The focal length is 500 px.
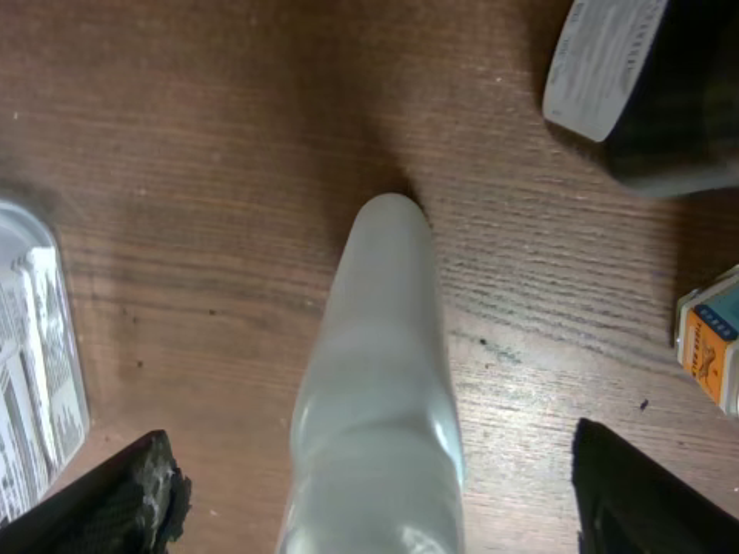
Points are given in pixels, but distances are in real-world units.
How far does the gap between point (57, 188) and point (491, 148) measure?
15.0 centimetres

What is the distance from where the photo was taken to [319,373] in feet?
0.306

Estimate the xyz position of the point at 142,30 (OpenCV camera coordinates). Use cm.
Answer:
(-7.0, -7.6, 15.0)

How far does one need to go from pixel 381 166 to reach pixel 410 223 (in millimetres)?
27

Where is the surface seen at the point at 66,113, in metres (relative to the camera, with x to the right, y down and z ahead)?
(-0.100, -0.054, 0.161)

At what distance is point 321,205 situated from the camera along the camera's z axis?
17.0 cm

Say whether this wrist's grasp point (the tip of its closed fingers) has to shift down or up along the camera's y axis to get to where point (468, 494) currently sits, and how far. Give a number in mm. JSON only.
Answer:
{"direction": "down", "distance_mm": 61}

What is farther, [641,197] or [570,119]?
[641,197]

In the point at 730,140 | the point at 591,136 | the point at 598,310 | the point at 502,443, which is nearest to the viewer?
the point at 730,140

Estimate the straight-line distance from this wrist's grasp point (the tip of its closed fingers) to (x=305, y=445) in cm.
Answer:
1.4

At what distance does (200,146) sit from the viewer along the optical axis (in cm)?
16.4

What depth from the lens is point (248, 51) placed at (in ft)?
0.495

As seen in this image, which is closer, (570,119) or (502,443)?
(570,119)

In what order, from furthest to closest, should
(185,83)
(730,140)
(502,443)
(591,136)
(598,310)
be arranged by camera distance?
(502,443) > (598,310) > (185,83) > (591,136) > (730,140)

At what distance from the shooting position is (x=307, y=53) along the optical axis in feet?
0.493

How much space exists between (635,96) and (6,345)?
182mm

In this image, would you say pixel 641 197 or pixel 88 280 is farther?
pixel 88 280

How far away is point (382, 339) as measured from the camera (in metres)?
0.094

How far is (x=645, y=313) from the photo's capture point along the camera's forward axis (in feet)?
0.589

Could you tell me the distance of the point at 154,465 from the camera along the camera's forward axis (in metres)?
0.084

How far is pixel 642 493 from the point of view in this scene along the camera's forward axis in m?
0.073

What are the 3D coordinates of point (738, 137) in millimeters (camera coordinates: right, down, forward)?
(52, -20, 71)

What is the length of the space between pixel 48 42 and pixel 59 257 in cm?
7.3

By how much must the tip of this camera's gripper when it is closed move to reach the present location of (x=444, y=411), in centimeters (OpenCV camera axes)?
(1.6, -1.1, -0.8)

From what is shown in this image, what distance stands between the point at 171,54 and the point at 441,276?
114mm

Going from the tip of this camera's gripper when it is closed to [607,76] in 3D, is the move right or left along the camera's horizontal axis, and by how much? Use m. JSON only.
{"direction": "right", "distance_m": 0.051}

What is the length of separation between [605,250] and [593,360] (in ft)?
0.146
